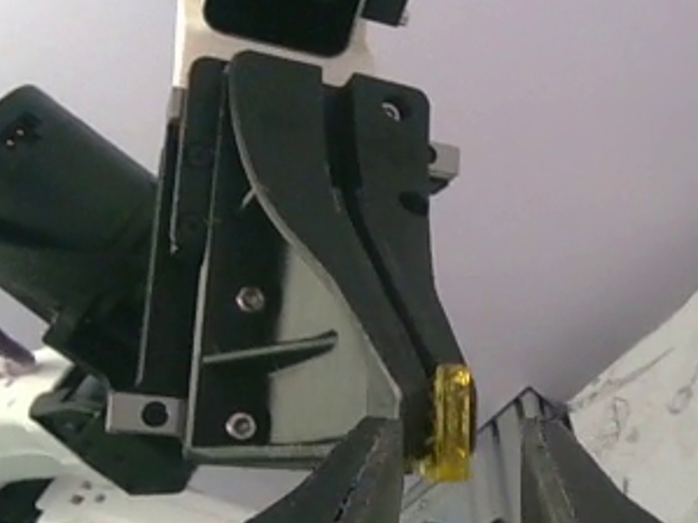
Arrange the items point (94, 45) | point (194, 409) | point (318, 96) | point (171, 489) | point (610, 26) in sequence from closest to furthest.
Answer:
1. point (194, 409)
2. point (318, 96)
3. point (171, 489)
4. point (610, 26)
5. point (94, 45)

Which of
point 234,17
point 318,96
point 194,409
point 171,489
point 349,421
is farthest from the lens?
point 171,489

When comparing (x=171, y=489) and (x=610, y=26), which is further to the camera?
(x=610, y=26)

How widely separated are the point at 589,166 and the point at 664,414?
0.633ft

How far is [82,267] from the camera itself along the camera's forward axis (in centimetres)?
30.1

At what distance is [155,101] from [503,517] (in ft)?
1.302

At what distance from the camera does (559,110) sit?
2.174ft

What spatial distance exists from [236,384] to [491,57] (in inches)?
19.16

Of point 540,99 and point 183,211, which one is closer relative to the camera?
point 183,211

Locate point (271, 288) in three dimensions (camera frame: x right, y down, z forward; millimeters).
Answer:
(-18, 7, 223)

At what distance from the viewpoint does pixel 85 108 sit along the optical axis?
69.8 cm

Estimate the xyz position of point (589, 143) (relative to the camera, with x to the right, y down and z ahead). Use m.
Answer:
(0.178, -0.087, 0.670)

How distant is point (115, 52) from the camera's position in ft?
2.231

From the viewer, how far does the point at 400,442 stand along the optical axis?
0.132m

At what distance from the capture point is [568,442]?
0.123 m

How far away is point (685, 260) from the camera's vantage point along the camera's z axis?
0.699 metres

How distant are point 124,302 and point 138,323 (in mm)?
13

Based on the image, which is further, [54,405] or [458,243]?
[458,243]

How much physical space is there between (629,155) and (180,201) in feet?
1.669

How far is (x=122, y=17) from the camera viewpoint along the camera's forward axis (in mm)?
669

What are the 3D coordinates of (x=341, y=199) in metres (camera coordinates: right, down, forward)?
(-0.001, -0.014, 0.214)

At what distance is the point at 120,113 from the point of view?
2.284ft
